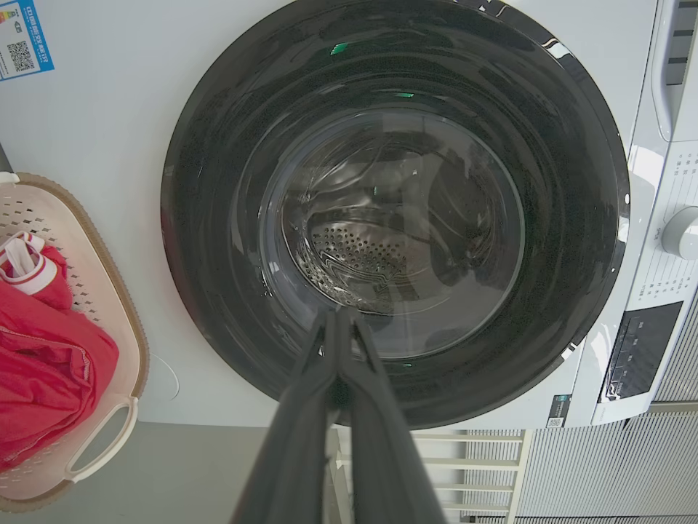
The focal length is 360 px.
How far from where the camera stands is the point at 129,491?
22.05 inches

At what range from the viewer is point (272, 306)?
1.351ft

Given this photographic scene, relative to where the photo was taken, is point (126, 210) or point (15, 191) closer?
point (15, 191)

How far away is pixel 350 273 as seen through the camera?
16.82 inches

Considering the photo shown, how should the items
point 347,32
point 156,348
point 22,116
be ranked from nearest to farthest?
point 347,32 < point 22,116 < point 156,348

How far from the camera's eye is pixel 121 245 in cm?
40.2

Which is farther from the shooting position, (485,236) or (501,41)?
(485,236)

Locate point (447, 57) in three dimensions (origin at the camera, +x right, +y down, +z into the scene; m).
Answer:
(0.075, -0.157, 0.269)

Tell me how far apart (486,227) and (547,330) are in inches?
4.76

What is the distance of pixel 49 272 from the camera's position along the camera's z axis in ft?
1.11

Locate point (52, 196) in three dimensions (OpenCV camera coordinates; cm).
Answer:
(-28.2, -6.2, 32.7)

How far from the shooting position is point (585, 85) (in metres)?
0.27

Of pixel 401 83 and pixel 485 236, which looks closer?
pixel 401 83

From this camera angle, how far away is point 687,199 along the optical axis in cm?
32.3

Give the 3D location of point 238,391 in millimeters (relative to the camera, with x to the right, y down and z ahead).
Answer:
(-154, 179, 493)

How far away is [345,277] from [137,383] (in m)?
0.28

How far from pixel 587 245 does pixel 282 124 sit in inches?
11.36

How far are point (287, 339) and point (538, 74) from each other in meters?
0.35

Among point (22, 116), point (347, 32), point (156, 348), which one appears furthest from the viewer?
point (156, 348)

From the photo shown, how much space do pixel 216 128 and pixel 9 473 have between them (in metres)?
0.36

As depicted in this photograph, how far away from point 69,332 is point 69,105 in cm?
22.1

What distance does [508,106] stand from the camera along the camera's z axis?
0.28 meters

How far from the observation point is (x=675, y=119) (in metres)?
0.29
